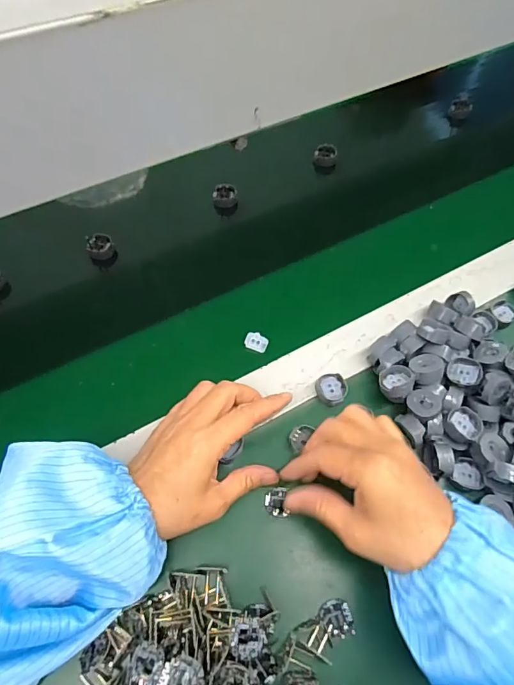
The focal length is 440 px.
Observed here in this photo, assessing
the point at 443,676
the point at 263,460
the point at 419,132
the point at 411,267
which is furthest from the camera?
the point at 419,132

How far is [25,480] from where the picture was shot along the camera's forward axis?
27.5cm

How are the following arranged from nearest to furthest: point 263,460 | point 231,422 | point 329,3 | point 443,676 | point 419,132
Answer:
point 329,3 < point 443,676 < point 231,422 < point 263,460 < point 419,132

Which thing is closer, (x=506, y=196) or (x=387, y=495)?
(x=387, y=495)

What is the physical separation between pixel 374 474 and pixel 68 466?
7.85 inches

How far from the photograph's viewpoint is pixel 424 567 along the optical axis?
26.1cm

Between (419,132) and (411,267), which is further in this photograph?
(419,132)

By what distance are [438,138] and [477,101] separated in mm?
120

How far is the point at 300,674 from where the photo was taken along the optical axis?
0.997 ft

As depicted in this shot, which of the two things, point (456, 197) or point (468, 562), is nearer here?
point (468, 562)

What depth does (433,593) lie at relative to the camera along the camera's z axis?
0.831ft

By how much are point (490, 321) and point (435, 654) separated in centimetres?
29.8

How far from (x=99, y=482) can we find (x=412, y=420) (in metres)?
0.25

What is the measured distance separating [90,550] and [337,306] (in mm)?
316

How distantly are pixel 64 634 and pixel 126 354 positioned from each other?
0.23m

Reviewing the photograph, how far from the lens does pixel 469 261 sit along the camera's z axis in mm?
482

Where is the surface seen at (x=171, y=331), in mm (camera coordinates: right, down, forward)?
(-84, -10, 436)

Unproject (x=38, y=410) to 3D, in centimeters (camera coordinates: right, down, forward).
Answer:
(-20.5, 6.4, 41.6)

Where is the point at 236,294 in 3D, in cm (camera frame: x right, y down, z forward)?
(-2.0, -4.8, 45.0)

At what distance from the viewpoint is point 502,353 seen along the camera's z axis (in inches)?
15.36

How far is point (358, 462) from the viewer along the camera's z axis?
0.949 ft

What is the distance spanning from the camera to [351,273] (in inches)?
19.18

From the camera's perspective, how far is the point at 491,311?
17.30 inches
